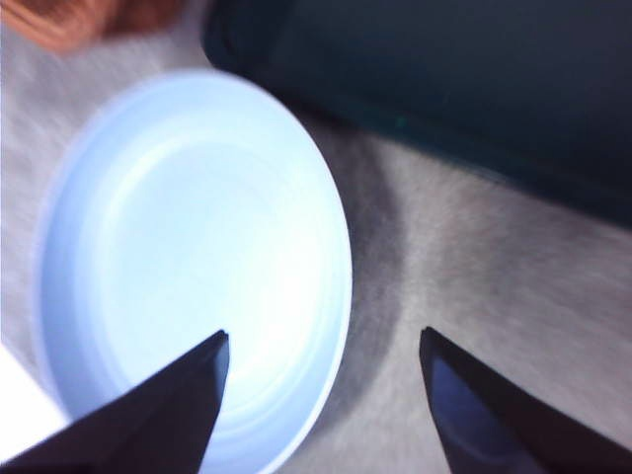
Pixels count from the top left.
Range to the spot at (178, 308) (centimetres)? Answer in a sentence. The camera's distance to the spot at (178, 308) comes out to 23.9 centimetres.
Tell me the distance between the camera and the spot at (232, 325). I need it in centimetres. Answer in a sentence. The spot at (232, 325) is at a depth of 22.1 centimetres.
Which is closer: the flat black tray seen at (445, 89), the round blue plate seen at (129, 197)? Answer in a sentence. Between the flat black tray seen at (445, 89) and the round blue plate seen at (129, 197), the lens is nearest to the flat black tray.
